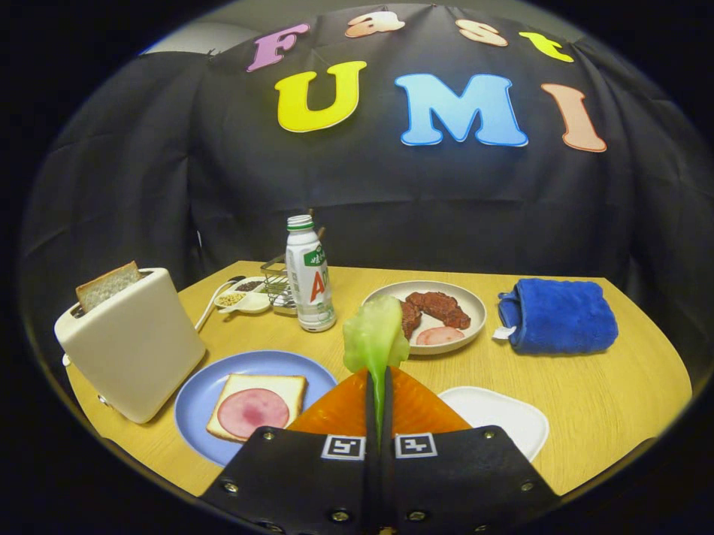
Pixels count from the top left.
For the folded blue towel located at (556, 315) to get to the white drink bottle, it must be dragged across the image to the left.
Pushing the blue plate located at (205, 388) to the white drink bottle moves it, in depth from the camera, farther
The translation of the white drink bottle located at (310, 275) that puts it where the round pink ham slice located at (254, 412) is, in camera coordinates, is 22 millimetres left, 159 millimetres down and 175 millimetres back.
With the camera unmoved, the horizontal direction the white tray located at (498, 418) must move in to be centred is left.
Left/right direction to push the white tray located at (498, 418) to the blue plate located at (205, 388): left.
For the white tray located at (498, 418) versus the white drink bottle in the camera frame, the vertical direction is down.
